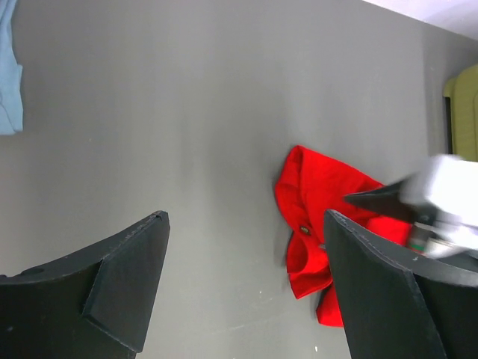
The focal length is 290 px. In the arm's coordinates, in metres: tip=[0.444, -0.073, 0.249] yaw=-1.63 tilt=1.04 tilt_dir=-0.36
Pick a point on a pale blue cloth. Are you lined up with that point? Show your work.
Pale blue cloth: at (12, 126)
Spot straight below the gripper: (161, 212)
Error right in the picture ~ -0.147 m
Error up in the picture ~ 0.079 m
Picture right, in the arm's axes = (cos(yaw), sin(yaw)) = (cos(-1.63), sin(-1.63)) = (-0.059, -0.998)
Picture up, in the arm's axes = (-sin(yaw), cos(yaw)) = (0.998, -0.059)
Move = error right * picture right + error up * picture up = -0.147 * (-0.059, -0.998) + 0.079 * (0.998, -0.059) = (0.088, 0.142) m
New position = tip + move = (0.444, -0.073) + (0.088, 0.142) = (0.532, 0.069) m
Distance to move = sqrt(0.088**2 + 0.142**2) = 0.167 m
Lined up (within 0.02 m)? 0.167 >= 0.02, so no
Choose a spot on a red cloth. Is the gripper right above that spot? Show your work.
Red cloth: at (312, 186)
Spot straight below the gripper: (161, 212)
Error right in the picture ~ 0.215 m
Error up in the picture ~ 0.037 m
Picture right, in the arm's axes = (cos(yaw), sin(yaw)) = (cos(-1.63), sin(-1.63)) = (-0.059, -0.998)
Picture up, in the arm's axes = (-sin(yaw), cos(yaw)) = (0.998, -0.059)
Move = error right * picture right + error up * picture up = 0.215 * (-0.059, -0.998) + 0.037 * (0.998, -0.059) = (0.024, -0.217) m
New position = tip + move = (0.444, -0.073) + (0.024, -0.217) = (0.468, -0.290) m
Distance to move = sqrt(0.024**2 + (-0.217)**2) = 0.218 m
Lined up (within 0.02 m)? 0.218 >= 0.02, so no
